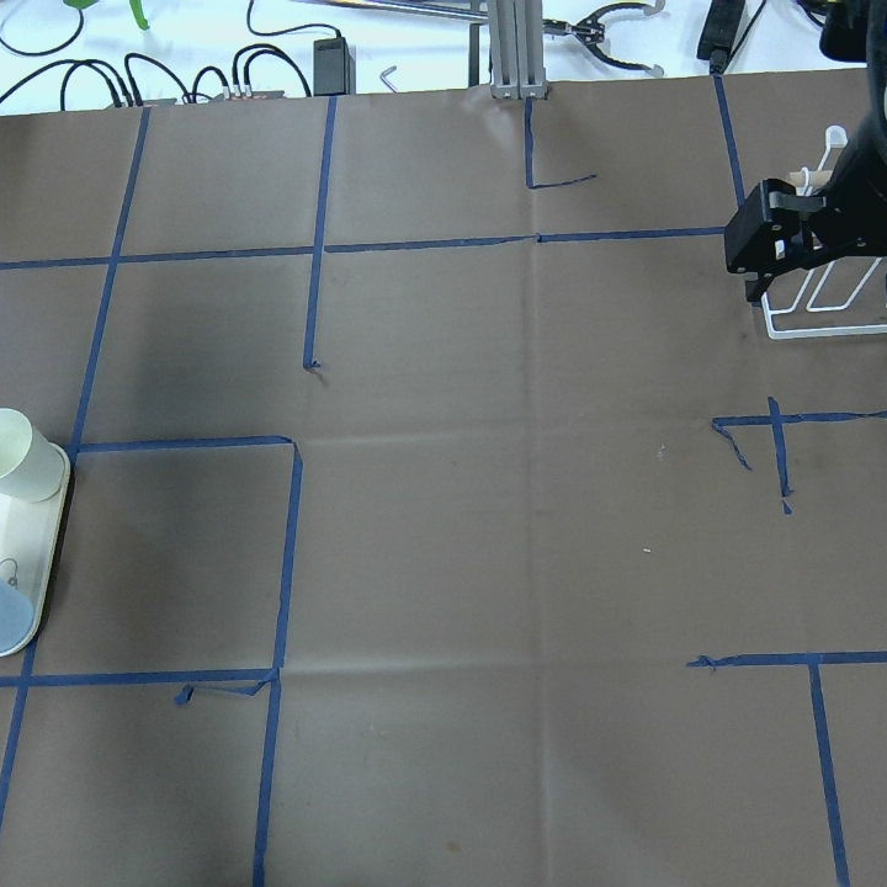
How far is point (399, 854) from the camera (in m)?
0.73
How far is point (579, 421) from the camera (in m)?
0.88
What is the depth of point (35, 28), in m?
1.29
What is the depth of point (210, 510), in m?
0.87
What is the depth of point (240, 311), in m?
0.96
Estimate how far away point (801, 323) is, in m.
0.92
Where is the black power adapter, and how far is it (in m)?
(334, 59), 1.216 m
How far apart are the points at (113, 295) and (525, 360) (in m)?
0.48
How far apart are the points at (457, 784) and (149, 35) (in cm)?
115.8
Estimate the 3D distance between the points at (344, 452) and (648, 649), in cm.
36.1
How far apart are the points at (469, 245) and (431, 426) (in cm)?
23.1
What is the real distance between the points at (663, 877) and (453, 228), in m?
0.70
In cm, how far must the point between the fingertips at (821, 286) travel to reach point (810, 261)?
7.4
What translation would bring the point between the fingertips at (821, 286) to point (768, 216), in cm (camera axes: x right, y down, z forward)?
-6.4, -1.9, -10.0
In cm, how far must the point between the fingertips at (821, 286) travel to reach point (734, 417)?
32.9
